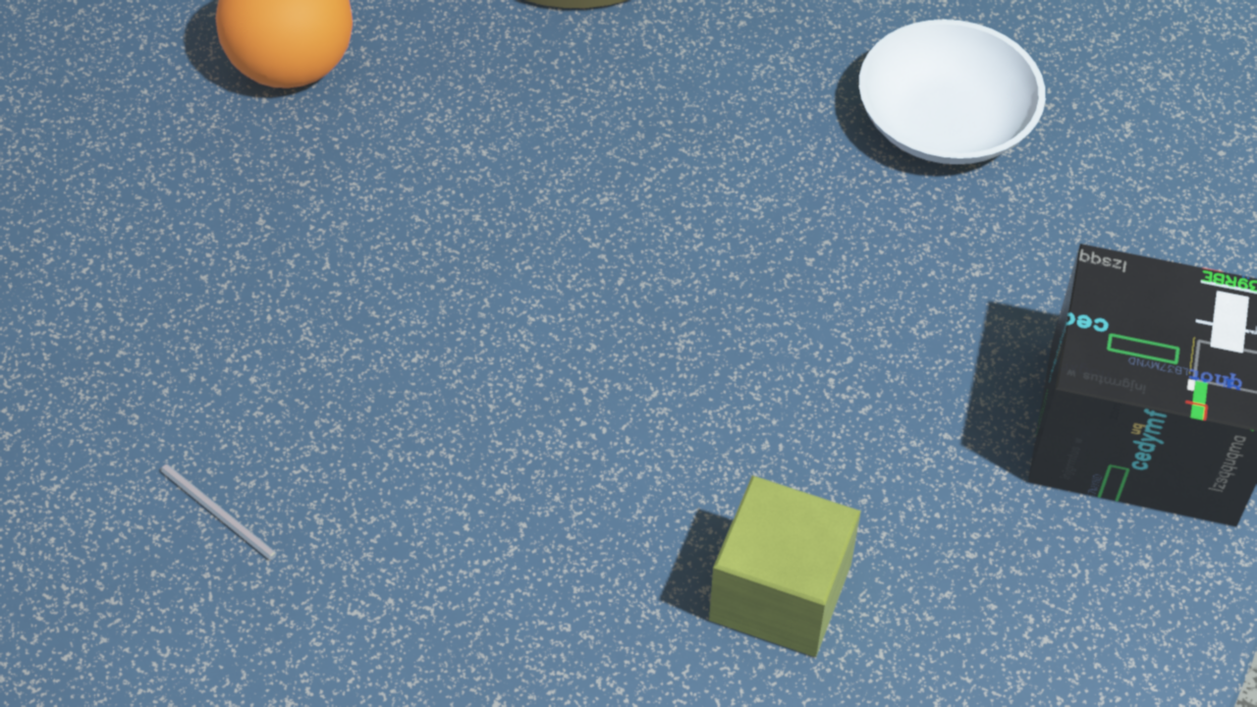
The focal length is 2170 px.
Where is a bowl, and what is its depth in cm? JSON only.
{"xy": [952, 91], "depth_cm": 105.7}
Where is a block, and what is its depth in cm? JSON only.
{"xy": [783, 566], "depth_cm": 85.5}
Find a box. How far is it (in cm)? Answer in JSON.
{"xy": [1152, 387], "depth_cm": 87.3}
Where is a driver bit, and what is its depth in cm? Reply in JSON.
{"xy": [219, 512], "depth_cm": 91.7}
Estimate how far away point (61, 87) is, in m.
1.06
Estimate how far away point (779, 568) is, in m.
0.85
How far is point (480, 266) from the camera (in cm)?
99.8
